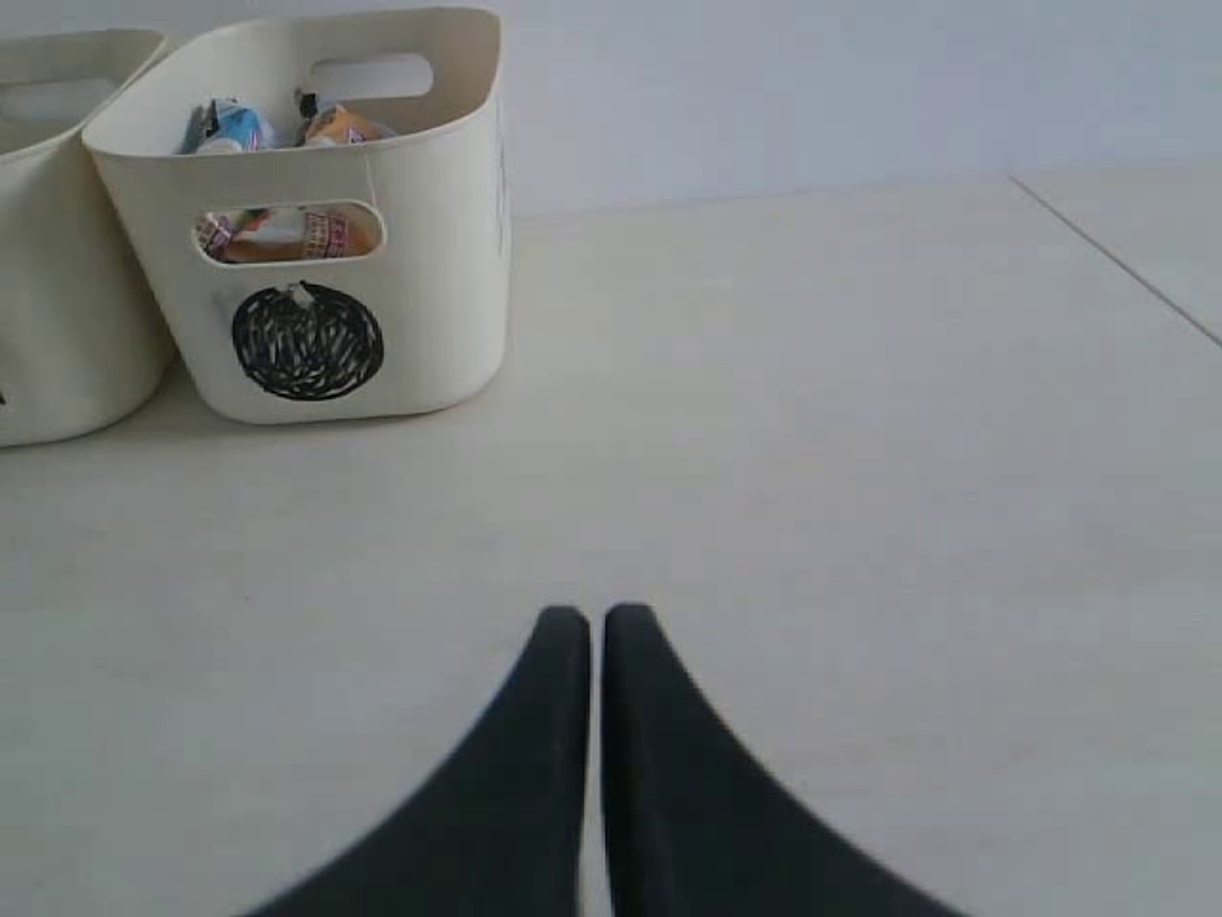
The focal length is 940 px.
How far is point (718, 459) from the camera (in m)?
0.430
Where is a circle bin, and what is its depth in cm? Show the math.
Position in the image: (392, 329)
Edge pixels: (127, 232), (505, 205)
Size in pixels = √((505 - 127)² + (232 - 205)²) = 379 px
Actual size ≈ 16.6 cm
Depth = focal length × actual size / size in pixels = 940 × 16.6 / 379 = 41.2 cm
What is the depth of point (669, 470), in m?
0.426
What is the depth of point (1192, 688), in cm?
31.7
